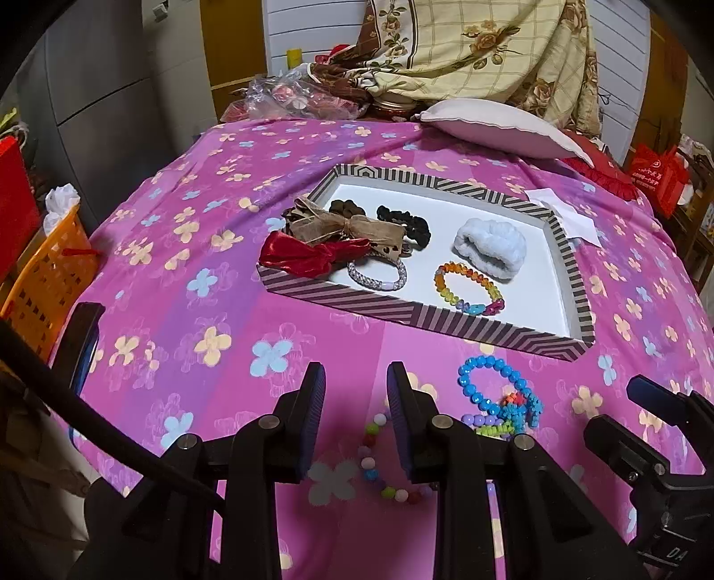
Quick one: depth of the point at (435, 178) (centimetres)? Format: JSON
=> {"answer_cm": 34}
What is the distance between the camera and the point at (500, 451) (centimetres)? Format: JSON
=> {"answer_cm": 7}
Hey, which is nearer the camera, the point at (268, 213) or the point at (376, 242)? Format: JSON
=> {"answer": "point at (376, 242)"}
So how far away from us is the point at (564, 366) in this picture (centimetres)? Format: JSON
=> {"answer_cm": 21}
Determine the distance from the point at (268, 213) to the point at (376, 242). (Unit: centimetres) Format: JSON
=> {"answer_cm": 18}
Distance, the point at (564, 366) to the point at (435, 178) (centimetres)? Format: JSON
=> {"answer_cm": 29}
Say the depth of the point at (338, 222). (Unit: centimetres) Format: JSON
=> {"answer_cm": 27}
